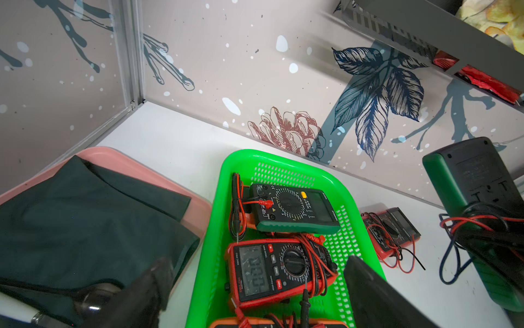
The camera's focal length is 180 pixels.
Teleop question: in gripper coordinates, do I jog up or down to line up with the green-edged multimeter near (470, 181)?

down

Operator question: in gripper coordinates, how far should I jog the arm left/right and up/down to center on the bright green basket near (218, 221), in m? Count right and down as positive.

[-0.054, 0.090]

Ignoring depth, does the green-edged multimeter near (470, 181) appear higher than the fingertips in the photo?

yep

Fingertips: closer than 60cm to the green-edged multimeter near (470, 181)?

yep

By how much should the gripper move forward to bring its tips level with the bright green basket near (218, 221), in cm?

12.2

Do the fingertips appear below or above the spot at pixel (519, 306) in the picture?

above

